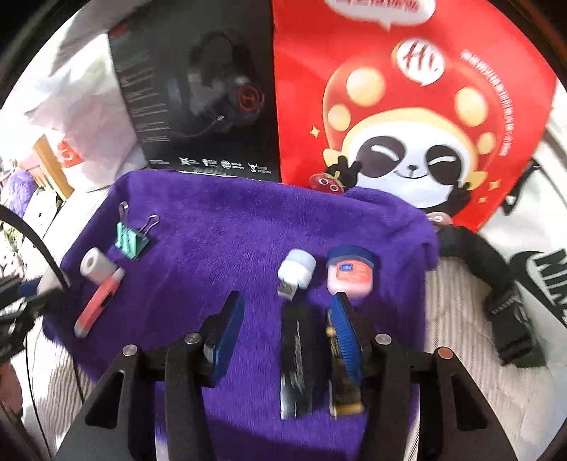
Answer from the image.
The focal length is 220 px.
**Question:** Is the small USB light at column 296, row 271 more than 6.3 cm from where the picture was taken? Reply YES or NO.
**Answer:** YES

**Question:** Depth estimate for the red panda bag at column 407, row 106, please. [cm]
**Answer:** Close to 11.2 cm.

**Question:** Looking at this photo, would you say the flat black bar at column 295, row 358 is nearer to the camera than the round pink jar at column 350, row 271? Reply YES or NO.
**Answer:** YES

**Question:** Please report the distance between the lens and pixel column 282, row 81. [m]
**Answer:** The depth is 0.130 m.

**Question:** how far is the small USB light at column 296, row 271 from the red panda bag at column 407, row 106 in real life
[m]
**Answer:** ~0.142 m

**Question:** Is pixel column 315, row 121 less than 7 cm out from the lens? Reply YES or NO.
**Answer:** NO

